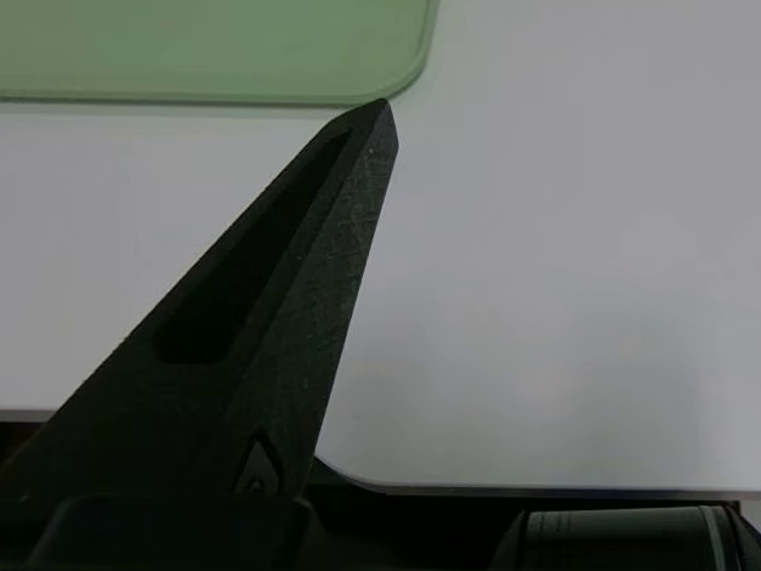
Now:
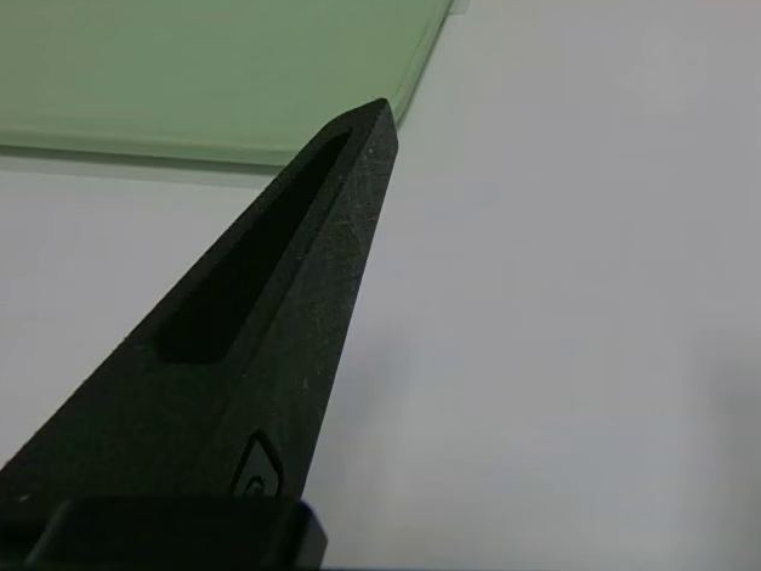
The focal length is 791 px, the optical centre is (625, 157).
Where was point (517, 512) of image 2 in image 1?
[536, 317]
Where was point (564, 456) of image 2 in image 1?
[560, 285]
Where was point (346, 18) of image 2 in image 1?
out of view
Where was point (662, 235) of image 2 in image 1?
[615, 139]
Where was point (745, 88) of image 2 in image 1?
[674, 18]
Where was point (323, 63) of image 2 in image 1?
[360, 17]
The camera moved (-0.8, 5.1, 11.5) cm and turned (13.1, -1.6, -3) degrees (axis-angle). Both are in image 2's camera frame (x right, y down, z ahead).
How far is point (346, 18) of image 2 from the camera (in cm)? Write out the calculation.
In image 1: out of view, so can't triangulate
Depth ≈ 32.6 cm
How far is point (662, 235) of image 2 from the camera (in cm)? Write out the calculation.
In image 1: (615, 139)
Lens distortion: small
With the camera's turn undone = (615, 139) rotated by (-13.1, 1.6, 3) degrees = (633, 322)
Disparity in y = 322 - 235 = 87 px
Pixels from centre = 322 - 157 = 165 px
Depth = (focal length × move down - pixels from centre × move ahead) / disparity = (791 × 5.1 - 165 × 11.5) / 87 = (4034.1 - 1897.5) / 87 = 2136.6 / 87 = 24.6 cm
